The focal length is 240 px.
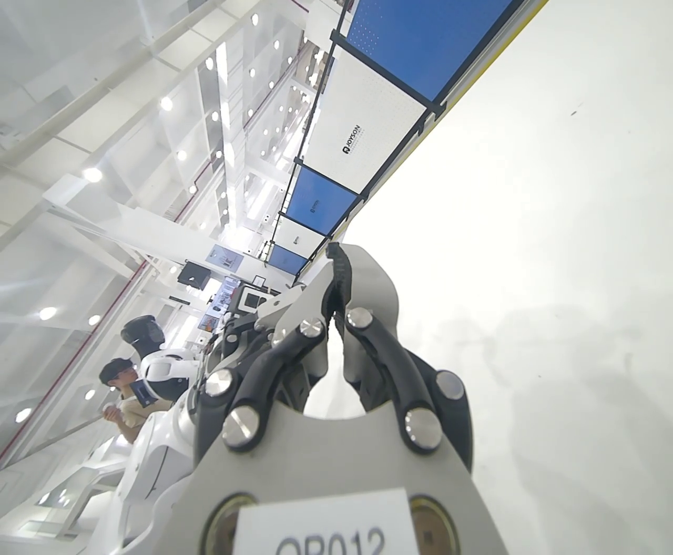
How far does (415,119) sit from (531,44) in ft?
7.30

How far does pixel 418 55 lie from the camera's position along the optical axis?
1.75 meters

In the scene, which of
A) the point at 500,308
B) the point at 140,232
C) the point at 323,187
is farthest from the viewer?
the point at 140,232

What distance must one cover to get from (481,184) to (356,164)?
2.59m

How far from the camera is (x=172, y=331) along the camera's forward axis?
14.591ft

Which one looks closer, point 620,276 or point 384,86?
point 620,276

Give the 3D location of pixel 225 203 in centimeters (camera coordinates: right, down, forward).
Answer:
(-301.7, -135.5, 552.3)

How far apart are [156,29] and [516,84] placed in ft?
18.49

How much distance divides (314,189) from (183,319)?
379.7 centimetres

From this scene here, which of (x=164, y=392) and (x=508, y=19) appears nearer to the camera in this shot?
(x=164, y=392)

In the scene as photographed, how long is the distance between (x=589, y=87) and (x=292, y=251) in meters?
4.01

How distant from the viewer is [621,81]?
15.0cm

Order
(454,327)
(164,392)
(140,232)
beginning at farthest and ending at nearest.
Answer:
(140,232), (164,392), (454,327)

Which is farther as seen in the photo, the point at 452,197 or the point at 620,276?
the point at 452,197

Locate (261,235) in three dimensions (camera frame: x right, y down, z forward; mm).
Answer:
(-2197, -605, 5634)

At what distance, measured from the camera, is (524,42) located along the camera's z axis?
277 mm

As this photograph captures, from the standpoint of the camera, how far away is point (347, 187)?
9.451 feet

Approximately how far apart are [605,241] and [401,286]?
199mm

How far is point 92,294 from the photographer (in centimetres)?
403.0

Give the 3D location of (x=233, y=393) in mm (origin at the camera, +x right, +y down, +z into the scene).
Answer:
(-35, 39, 68)

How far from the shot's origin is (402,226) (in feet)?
1.24

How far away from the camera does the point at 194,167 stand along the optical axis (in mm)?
4640

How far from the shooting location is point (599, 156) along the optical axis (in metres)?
0.14
